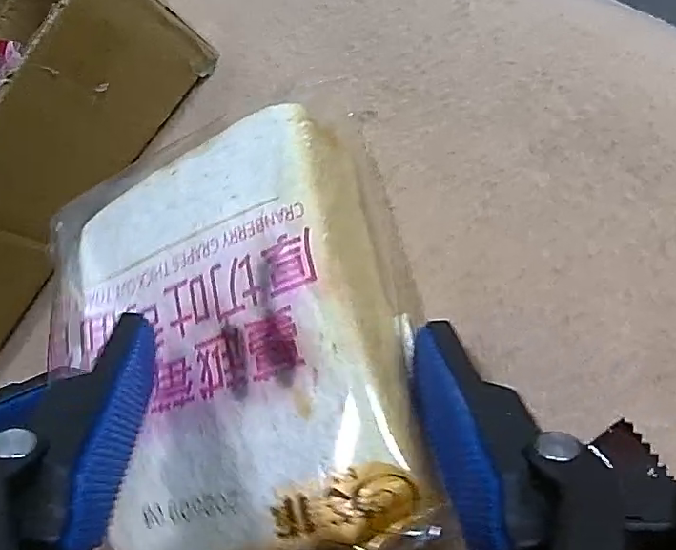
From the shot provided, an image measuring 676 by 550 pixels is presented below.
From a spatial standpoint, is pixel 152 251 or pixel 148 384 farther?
pixel 152 251

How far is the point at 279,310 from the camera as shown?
118 mm

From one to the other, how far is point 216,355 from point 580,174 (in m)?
0.091

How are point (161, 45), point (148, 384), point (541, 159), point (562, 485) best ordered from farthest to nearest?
point (161, 45), point (541, 159), point (148, 384), point (562, 485)

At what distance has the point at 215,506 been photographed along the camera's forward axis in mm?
111

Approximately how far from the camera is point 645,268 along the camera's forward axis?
0.116 m

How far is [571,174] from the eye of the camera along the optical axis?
129mm

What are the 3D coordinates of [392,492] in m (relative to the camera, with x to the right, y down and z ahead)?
(0.010, 0.039, 0.100)

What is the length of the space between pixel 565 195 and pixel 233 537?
0.339ft

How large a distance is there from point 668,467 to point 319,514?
7.1cm

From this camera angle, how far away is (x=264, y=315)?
4.68 inches

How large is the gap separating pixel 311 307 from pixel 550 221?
0.193 feet

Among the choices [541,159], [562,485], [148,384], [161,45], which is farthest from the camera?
[161,45]

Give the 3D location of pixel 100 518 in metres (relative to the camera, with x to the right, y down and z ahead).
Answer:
(-0.035, 0.039, 0.079)

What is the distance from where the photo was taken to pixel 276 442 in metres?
0.110

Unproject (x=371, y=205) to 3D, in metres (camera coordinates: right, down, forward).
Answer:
(0.008, -0.016, 0.139)

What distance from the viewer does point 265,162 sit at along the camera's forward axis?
0.432ft

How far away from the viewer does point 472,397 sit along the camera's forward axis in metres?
0.094

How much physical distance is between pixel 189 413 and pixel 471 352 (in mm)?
64

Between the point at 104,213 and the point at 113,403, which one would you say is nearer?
the point at 113,403

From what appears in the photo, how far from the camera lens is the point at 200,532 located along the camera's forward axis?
0.362ft

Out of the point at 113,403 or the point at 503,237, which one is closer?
the point at 113,403
